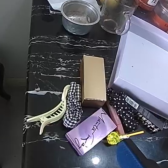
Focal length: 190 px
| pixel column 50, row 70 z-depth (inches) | 15.4 |
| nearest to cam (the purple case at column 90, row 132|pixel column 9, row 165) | purple case at column 90, row 132 |
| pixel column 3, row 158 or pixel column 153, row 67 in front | pixel column 153, row 67 |
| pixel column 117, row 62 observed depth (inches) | 16.4 |
